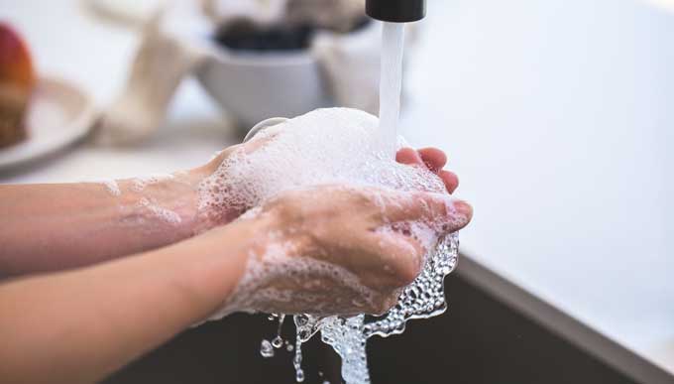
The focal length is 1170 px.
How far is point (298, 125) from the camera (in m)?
0.909
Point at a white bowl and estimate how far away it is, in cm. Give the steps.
Location: (264, 83)
Endpoints: (197, 77), (326, 89)
Apparent span = √((326 - 197)² + (89 - 77)²) = 130 px
Physical span ≈ 13.0 cm
Depth = focal length · physical span / apparent span = 1170 · 13.0 / 130 = 117.0 cm
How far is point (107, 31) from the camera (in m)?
1.608
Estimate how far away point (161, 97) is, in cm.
124.2
